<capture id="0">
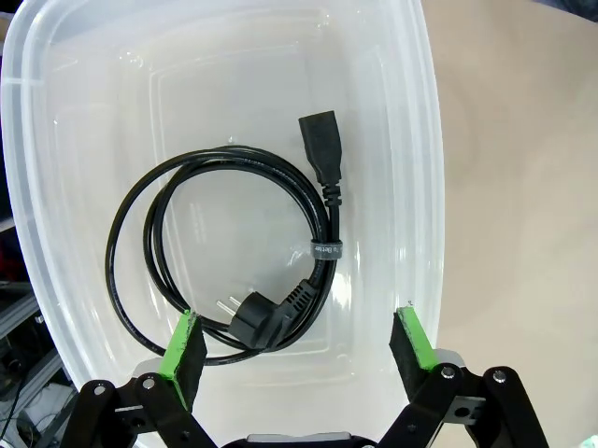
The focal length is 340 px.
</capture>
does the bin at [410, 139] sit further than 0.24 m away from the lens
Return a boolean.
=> False
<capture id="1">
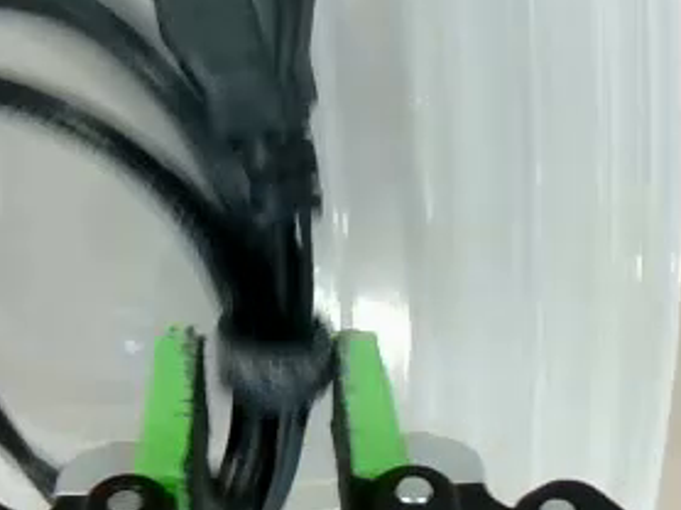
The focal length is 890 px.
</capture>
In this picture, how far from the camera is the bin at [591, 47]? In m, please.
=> 0.23 m
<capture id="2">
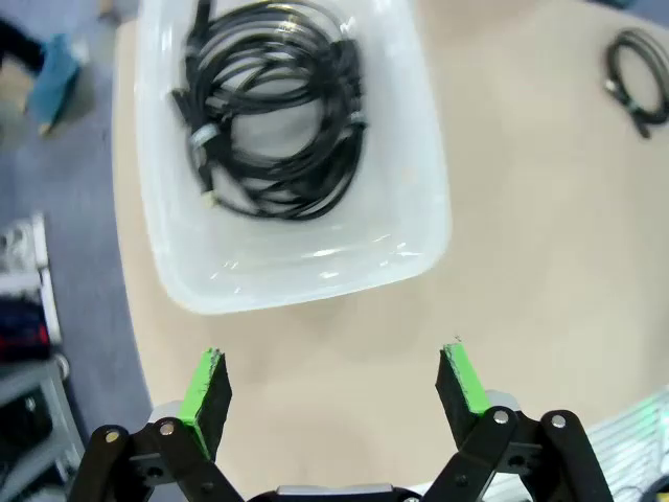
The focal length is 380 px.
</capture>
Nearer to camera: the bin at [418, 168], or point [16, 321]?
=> The bin at [418, 168]
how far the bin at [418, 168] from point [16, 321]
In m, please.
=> 1.55 m
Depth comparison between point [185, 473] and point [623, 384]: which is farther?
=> Point [623, 384]
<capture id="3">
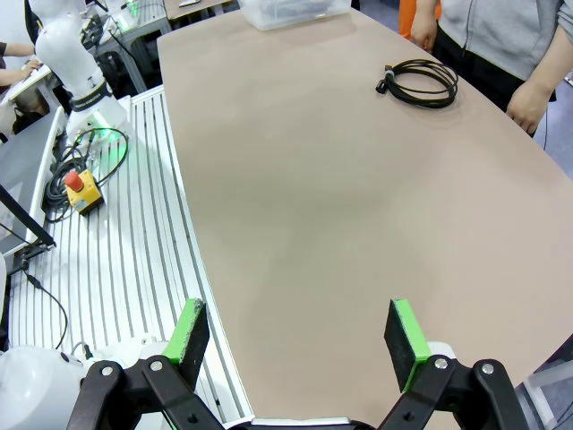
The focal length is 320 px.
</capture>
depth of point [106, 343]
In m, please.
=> 0.50 m
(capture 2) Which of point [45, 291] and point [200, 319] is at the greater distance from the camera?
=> Point [45, 291]
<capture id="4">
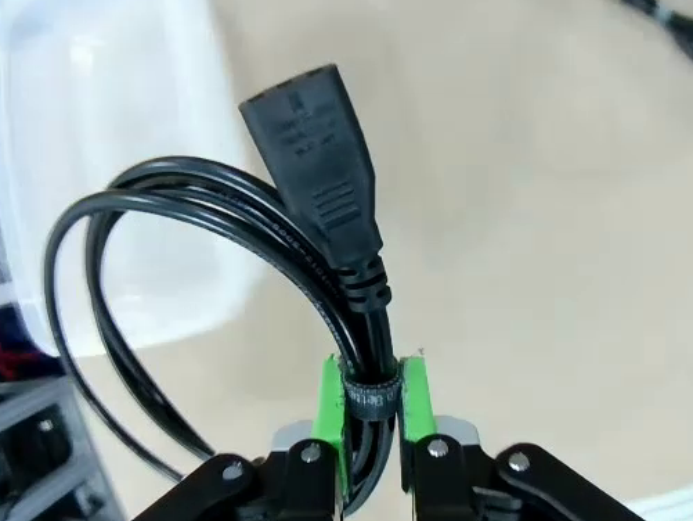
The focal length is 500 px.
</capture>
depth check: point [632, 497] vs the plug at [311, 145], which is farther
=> Point [632, 497]
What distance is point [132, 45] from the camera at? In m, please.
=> 0.42 m
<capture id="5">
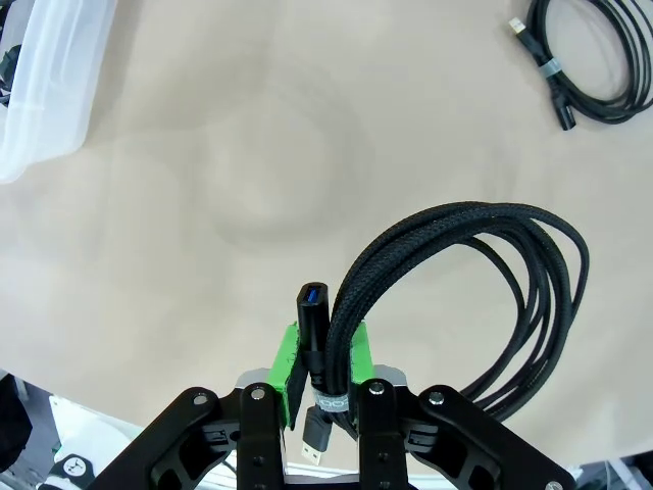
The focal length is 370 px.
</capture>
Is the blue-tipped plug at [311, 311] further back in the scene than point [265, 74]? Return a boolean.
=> False
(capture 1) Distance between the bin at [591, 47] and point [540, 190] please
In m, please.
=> 0.04 m
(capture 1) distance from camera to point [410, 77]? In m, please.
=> 0.22 m
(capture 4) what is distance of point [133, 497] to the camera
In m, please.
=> 0.51 m
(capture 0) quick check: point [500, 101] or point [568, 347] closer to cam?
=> Point [500, 101]
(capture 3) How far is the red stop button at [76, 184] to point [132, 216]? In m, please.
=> 0.16 m
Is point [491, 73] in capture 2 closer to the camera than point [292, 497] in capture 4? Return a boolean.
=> False
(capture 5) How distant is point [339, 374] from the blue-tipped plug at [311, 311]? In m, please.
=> 0.03 m
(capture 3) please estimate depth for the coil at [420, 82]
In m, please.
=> 0.57 m
